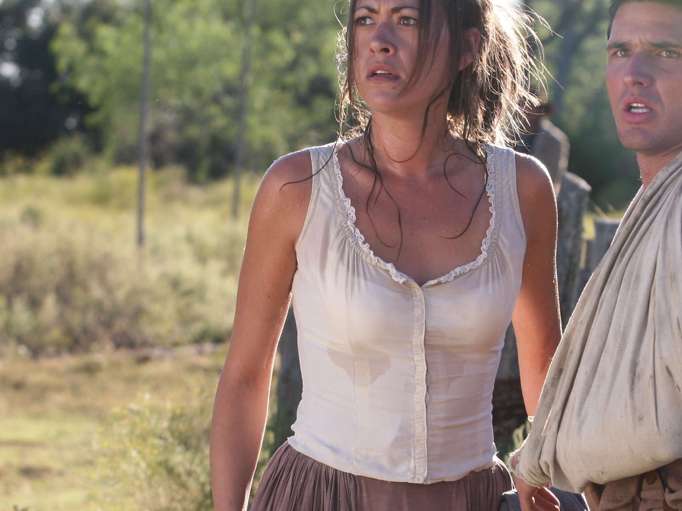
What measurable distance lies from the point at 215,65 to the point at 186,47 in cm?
89

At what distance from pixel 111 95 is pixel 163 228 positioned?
59.2 ft

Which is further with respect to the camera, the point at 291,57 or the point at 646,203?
the point at 291,57

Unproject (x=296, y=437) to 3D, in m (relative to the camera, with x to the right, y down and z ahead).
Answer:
(-0.09, 0.36, 2.42)

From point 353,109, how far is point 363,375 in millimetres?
611

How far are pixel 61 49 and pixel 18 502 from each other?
34.8 metres

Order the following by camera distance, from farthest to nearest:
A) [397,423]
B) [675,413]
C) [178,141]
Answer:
[178,141] → [397,423] → [675,413]

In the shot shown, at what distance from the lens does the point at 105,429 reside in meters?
4.78

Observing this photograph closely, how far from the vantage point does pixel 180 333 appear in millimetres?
13659

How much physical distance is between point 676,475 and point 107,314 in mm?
12414

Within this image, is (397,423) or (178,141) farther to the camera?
(178,141)

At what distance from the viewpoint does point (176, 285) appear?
15.2m

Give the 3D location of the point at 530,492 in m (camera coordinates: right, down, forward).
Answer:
(0.36, 0.45, 2.26)

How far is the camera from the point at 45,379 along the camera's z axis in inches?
448

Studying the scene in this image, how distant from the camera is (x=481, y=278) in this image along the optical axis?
232 centimetres

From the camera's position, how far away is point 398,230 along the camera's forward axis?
2345 mm

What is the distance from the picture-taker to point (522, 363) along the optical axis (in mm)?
2571

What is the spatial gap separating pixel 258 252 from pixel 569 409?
78 centimetres

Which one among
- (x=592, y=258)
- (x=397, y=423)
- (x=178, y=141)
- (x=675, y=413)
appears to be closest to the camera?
(x=675, y=413)

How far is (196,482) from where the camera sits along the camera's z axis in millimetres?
4337

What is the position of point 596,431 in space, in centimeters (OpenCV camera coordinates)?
(37, 25, 172)

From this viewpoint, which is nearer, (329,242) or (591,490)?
(591,490)

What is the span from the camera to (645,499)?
1.75 m
